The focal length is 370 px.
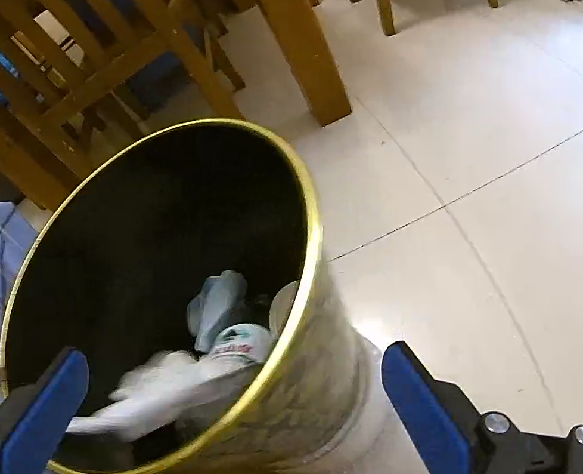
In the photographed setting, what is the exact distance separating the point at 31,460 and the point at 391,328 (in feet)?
1.845

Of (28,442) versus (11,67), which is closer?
(28,442)

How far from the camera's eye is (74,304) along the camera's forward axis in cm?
27.3

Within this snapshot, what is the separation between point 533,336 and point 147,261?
554mm

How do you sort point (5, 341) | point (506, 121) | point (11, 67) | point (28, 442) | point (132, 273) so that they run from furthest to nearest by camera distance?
point (506, 121) → point (11, 67) → point (132, 273) → point (5, 341) → point (28, 442)

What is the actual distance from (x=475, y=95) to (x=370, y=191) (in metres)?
0.386

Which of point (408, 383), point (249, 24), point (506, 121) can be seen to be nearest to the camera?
point (408, 383)

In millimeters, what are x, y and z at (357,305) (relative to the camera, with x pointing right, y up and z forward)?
(114, -115, 607)

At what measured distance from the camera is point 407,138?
76.4 centimetres

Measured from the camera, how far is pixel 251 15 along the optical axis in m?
1.517

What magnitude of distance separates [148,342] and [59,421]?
11.22 inches

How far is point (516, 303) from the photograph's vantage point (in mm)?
505

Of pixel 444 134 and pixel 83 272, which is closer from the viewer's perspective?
pixel 83 272

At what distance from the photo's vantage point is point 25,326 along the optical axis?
0.218m

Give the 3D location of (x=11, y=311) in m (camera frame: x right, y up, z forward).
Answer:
(-0.206, -0.056, 0.210)

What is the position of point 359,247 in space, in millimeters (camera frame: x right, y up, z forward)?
(125, -19, 667)

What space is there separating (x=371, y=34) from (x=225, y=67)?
487 mm

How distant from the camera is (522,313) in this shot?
0.494m

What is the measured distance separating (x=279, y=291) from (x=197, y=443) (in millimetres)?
231

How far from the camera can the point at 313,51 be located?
71.5 centimetres

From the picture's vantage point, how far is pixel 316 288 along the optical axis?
159 millimetres

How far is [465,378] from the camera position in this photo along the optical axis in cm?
48.0

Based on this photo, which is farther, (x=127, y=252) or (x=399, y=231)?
(x=399, y=231)
